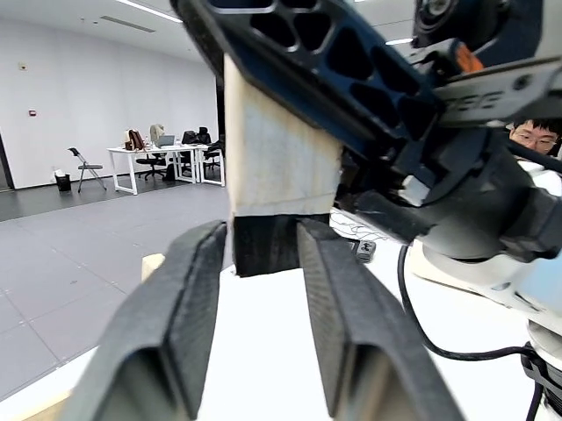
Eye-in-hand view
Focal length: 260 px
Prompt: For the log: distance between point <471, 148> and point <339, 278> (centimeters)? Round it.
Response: 7 cm

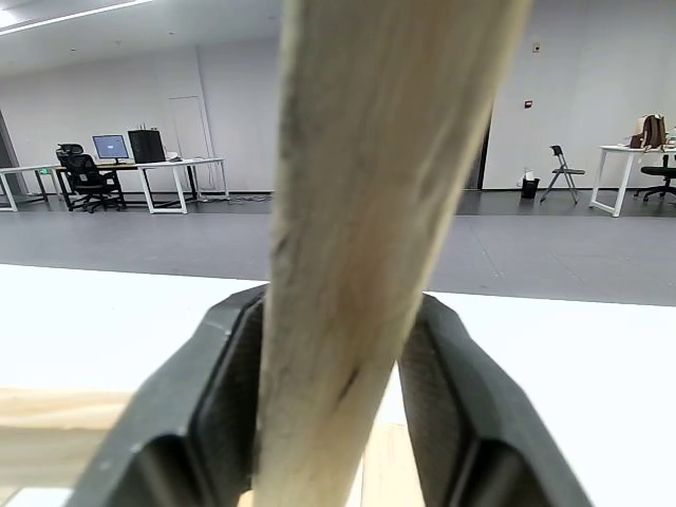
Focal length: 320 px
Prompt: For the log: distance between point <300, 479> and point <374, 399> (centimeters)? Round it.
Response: 3 cm

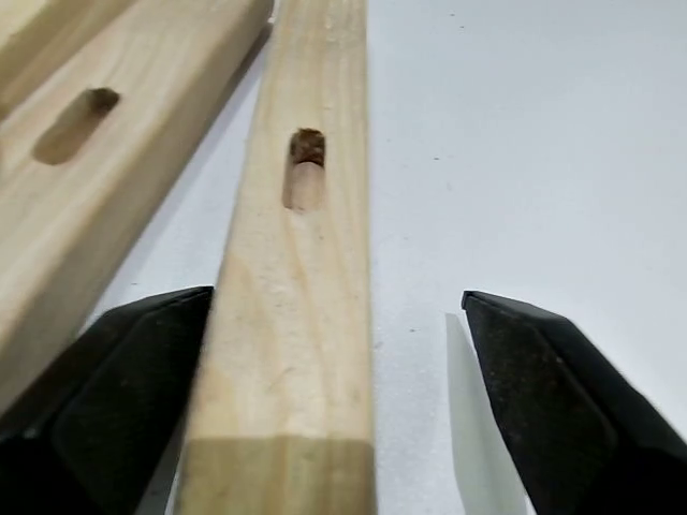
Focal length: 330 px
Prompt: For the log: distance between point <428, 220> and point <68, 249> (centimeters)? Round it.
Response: 11 cm

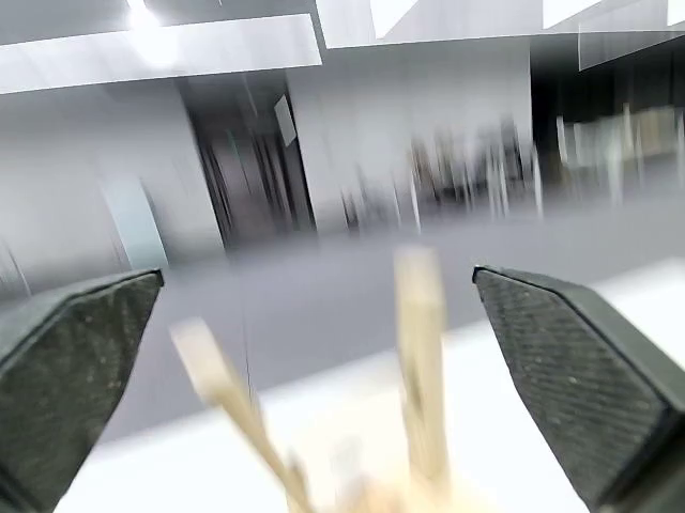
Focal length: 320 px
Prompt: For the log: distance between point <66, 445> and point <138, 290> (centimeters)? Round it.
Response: 4 cm

